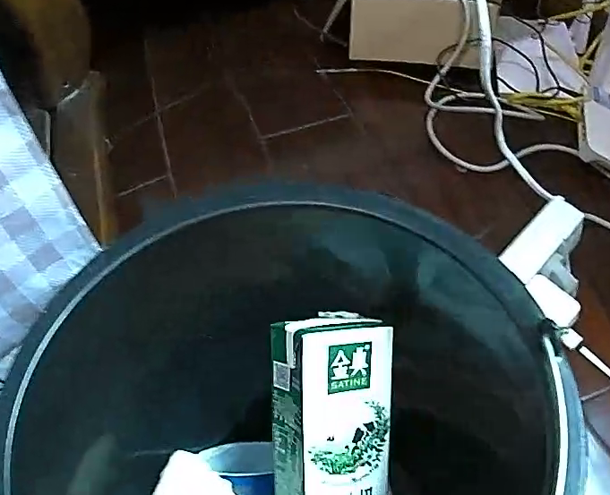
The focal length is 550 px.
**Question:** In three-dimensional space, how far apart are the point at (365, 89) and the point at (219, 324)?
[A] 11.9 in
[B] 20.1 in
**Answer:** B

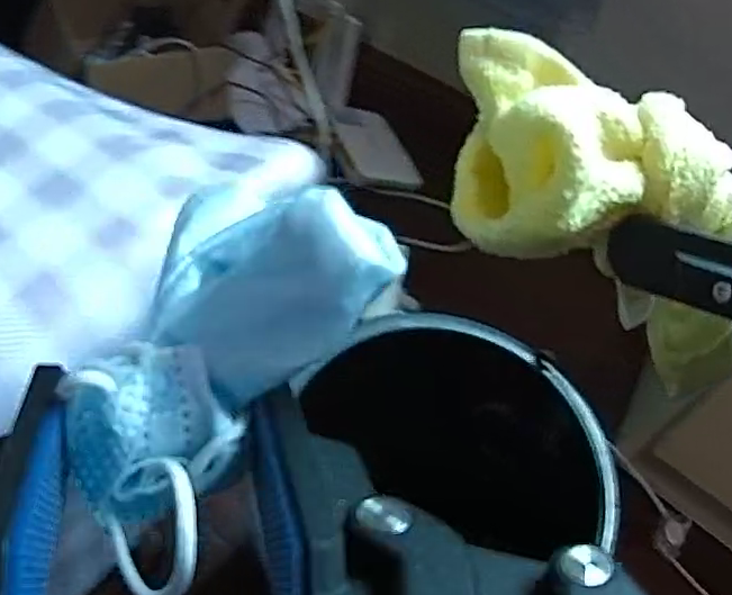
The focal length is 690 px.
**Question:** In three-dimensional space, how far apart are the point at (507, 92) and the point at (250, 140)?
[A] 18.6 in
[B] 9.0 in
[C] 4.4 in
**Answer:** C

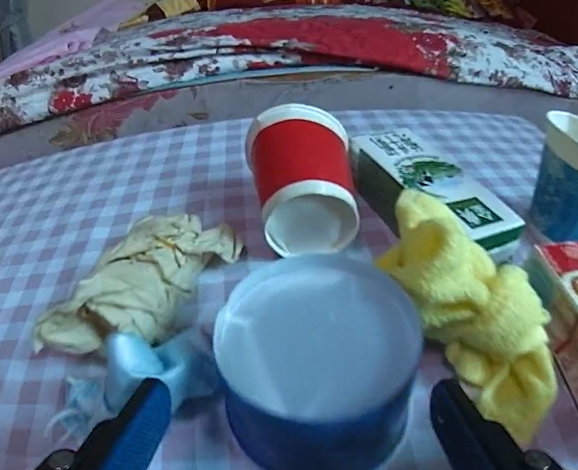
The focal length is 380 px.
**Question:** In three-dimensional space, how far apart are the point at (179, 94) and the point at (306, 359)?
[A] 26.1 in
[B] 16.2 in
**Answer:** B

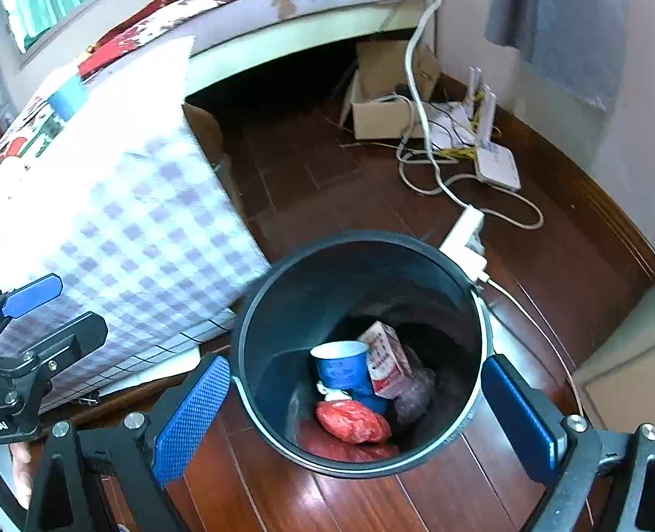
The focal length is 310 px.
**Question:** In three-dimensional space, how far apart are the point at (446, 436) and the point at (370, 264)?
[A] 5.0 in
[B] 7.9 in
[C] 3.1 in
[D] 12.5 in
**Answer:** B

